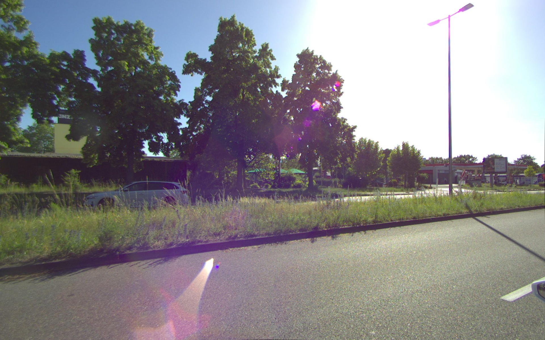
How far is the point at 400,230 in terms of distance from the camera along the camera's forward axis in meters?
7.32

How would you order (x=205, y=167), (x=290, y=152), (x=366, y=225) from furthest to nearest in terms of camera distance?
(x=205, y=167) > (x=290, y=152) > (x=366, y=225)

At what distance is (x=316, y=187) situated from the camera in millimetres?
33701

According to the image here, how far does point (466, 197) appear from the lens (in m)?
14.4

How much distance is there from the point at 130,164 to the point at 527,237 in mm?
25180

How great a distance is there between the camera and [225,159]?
108 ft

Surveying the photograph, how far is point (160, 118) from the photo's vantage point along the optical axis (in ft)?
66.4

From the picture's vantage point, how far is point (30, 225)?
19.0 feet

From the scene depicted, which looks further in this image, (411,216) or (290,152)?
(290,152)

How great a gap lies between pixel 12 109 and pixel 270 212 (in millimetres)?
25770

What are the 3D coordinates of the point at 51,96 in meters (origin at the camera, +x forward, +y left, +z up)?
(21.58, 17.23, 5.64)

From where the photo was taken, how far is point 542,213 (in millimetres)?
11363

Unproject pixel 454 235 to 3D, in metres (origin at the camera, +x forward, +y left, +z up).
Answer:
(6.97, -4.48, -1.52)

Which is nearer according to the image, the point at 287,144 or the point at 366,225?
the point at 366,225

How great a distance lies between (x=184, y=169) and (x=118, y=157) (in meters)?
9.88

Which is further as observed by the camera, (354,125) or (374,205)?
(354,125)

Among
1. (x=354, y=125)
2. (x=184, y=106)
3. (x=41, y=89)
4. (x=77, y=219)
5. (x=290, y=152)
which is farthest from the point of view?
(x=354, y=125)

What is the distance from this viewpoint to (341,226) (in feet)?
23.9

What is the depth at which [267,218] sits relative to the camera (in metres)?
7.19

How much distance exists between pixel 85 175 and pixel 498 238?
3385cm

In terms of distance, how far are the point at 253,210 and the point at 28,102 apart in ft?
67.3

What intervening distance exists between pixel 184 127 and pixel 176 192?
51.2 feet

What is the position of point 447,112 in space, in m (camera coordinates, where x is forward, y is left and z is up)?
(15.43, -9.53, 3.16)
